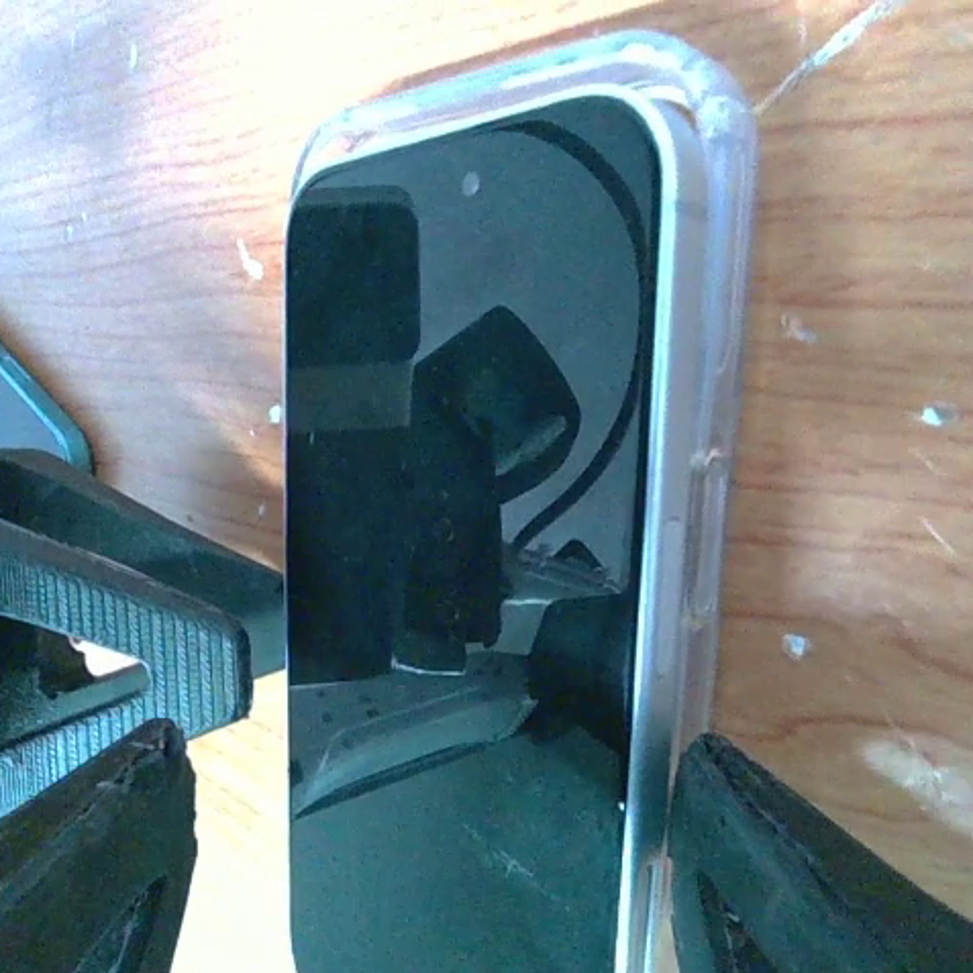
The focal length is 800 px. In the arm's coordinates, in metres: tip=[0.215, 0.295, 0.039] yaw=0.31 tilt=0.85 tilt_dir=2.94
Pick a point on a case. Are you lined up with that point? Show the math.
Case: at (645, 62)
Spot straight below the gripper: (509, 725)
Offset right in the picture ≈ 0.011 m
Offset up in the picture ≈ 0.083 m
Picture right, in the arm's axes = (cos(yaw), sin(yaw)) = (cos(0.31), sin(0.31)) = (0.952, 0.305)
Picture up, in the arm's axes = (-sin(yaw), cos(yaw)) = (-0.305, 0.952)
Move = offset right × picture right + offset up × picture up = 0.011 × (0.952, 0.305) + 0.083 × (-0.305, 0.952) = (-0.015, 0.082) m
New position = tip + move = (0.215, 0.295) + (-0.015, 0.082) = (0.200, 0.377) m
Length of the move = √((-0.015)² + 0.082²) = 0.083 m
Lined up (within 0.02 m)? 0.083 ≥ 0.02, so no
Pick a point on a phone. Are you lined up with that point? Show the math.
Phone: at (504, 366)
Spot straight below the gripper: (509, 725)
Offset right in the picture ≈ -0.002 m
Offset up in the picture ≈ 0.047 m
Picture right, in the arm's axes = (cos(yaw), sin(yaw)) = (cos(0.31), sin(0.31)) = (0.952, 0.305)
Picture up, in the arm's axes = (-sin(yaw), cos(yaw)) = (-0.305, 0.952)
Move = offset right × picture right + offset up × picture up = -0.002 × (0.952, 0.305) + 0.047 × (-0.305, 0.952) = (-0.016, 0.044) m
New position = tip + move = (0.215, 0.295) + (-0.016, 0.044) = (0.199, 0.339) m
Length of the move = √((-0.016)² + 0.044²) = 0.047 m
Lined up (within 0.02 m)? 0.047 ≥ 0.02, so no
